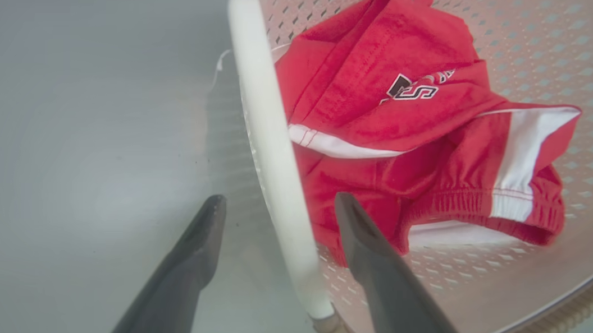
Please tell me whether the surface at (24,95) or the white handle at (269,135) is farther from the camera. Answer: surface at (24,95)
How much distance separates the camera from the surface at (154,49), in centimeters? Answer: 21.2
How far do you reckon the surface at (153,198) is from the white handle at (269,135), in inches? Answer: 7.1
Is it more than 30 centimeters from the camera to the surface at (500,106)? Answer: no
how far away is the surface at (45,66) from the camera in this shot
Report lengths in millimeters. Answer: 190
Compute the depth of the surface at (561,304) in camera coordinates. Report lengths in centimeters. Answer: 13.6
